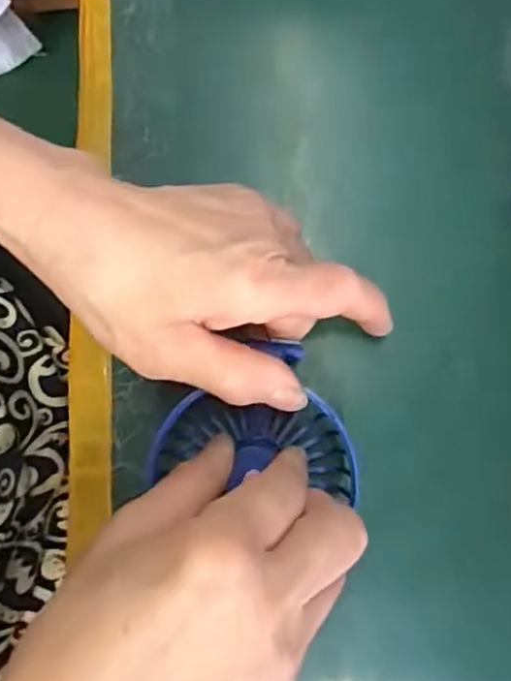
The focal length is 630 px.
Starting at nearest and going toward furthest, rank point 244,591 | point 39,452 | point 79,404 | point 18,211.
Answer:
point 244,591
point 18,211
point 79,404
point 39,452

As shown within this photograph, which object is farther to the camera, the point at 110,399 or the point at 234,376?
the point at 110,399

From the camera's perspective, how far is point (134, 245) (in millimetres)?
233

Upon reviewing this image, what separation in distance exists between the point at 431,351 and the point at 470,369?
23 millimetres

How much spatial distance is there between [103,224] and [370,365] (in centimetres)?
17.7

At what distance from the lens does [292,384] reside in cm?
26.5

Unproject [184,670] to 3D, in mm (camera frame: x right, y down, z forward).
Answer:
(-21, 101, 213)

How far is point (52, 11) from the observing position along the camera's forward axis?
998mm

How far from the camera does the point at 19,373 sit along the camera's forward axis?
39.2 centimetres

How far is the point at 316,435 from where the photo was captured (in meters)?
0.306

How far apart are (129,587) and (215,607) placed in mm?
29

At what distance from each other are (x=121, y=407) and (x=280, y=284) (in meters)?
0.118

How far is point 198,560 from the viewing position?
214 mm

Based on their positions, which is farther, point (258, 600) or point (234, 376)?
point (234, 376)

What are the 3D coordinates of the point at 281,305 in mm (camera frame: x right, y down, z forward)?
(10, -14, 242)

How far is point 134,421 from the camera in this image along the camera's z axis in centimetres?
31.2

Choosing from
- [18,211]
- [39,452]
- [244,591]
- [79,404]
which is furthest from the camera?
[39,452]

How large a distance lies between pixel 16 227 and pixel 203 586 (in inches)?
5.62

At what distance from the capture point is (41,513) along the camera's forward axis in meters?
0.395

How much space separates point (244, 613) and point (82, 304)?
0.399 feet

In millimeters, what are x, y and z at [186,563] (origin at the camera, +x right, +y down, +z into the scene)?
(-22, 70, 214)

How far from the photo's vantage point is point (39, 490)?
386 millimetres

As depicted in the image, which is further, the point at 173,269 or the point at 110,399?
the point at 110,399
